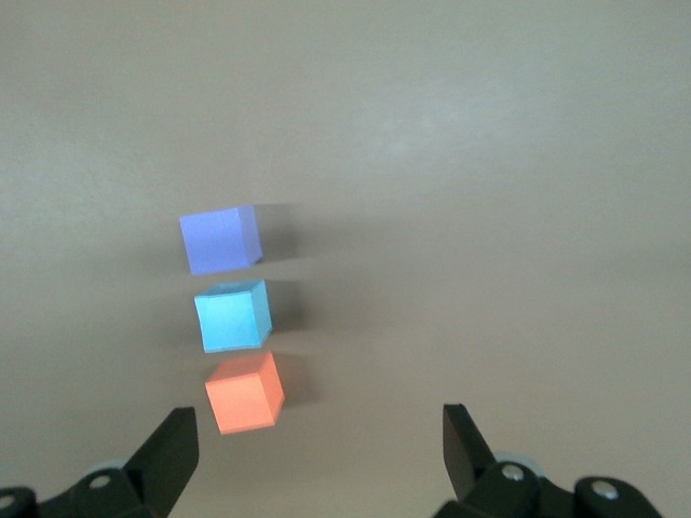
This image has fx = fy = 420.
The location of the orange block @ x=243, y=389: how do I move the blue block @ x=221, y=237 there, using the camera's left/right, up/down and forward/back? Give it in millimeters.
right 12, down 161 and forward 37
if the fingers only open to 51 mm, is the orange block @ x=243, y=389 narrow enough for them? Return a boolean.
False
